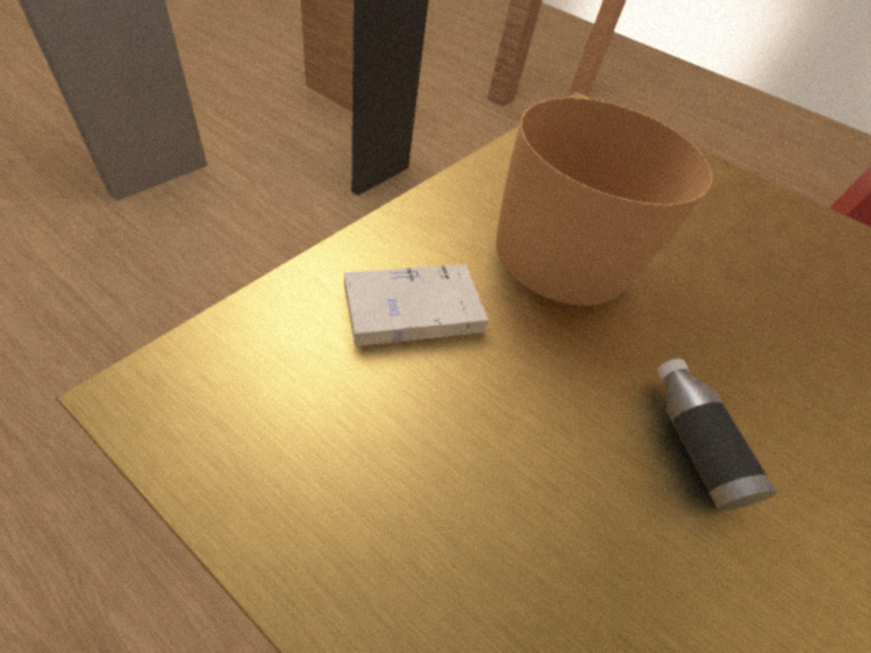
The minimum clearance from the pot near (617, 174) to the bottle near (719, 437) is 11.5 centimetres.
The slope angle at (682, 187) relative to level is 87°.
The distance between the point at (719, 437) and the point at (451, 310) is 30.1 centimetres.
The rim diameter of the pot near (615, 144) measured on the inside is 22.6 centimetres.
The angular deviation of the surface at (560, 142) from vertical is 4°.
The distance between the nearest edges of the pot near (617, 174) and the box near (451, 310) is 6.4 centimetres.
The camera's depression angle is 50°.
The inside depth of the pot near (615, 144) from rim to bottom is 17.0 centimetres.
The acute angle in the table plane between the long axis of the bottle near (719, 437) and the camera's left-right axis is 81°.
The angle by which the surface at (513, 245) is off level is 83°.
